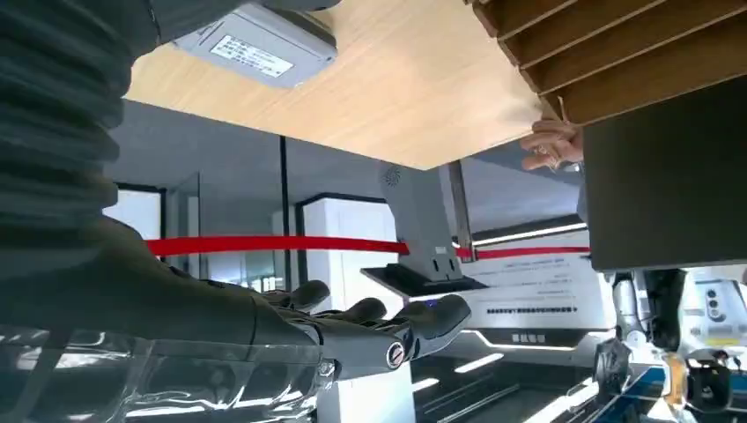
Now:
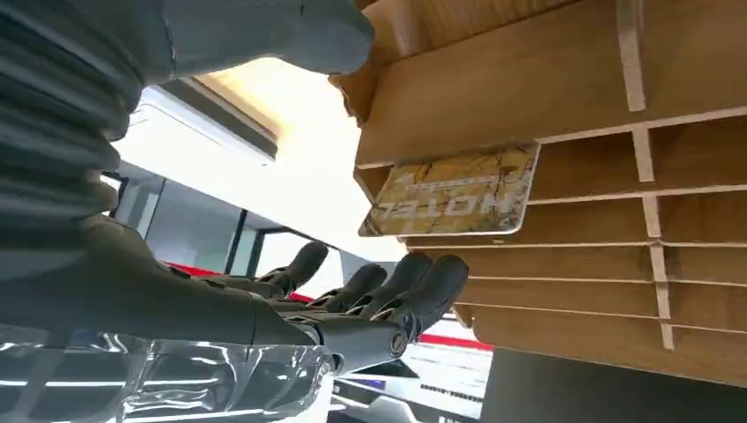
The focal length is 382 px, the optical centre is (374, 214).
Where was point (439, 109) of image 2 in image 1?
out of view
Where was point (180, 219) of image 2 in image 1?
[223, 213]
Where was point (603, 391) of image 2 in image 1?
[697, 135]
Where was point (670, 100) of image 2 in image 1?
out of view
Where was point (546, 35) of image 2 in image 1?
out of view
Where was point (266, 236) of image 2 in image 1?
[305, 209]
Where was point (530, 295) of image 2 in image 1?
[617, 48]
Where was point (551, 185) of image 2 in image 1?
out of view
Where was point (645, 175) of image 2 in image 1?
out of view
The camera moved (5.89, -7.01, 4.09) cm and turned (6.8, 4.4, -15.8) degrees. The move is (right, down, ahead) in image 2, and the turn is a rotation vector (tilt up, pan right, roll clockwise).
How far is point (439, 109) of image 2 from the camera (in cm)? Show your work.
Same point in image 1: out of view, so can't triangulate
Depth by eye: about 14.5 cm
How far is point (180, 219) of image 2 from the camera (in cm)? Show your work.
Same point in image 1: (223, 213)
Lens distortion: small
Without the rotation = (223, 213) rotated by (-6.8, -4.4, 15.8) degrees = (188, 212)
Disparity in x = 188 - 180 = 8 px, too small to triangulate
Depth by eye: about 321.4 cm
